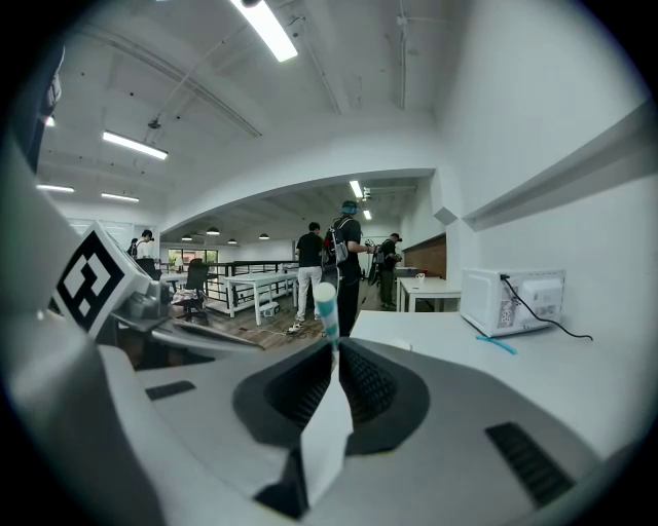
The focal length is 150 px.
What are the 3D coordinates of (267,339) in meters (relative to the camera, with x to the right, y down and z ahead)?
(-0.856, 1.029, 1.870)

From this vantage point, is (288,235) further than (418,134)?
Yes

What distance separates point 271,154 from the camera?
221.1 centimetres

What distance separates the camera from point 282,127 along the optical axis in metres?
2.15

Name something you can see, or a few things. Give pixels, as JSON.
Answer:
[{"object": "straw", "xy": [326, 309]}]

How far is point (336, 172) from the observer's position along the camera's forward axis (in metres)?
1.88

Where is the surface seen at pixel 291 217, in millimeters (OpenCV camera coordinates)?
(-1252, -1412, 4627)

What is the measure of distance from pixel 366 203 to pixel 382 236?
1278mm

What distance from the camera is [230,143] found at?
8.367 feet

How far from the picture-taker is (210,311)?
2668 millimetres

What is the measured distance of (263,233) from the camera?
4.71 metres

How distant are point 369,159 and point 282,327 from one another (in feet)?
8.85

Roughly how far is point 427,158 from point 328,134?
55.83 inches

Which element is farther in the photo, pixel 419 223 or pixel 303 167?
pixel 419 223

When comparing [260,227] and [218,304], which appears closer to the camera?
[218,304]

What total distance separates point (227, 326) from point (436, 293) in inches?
113.75

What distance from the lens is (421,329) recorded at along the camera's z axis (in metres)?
0.58

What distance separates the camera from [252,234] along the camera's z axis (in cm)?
483.4
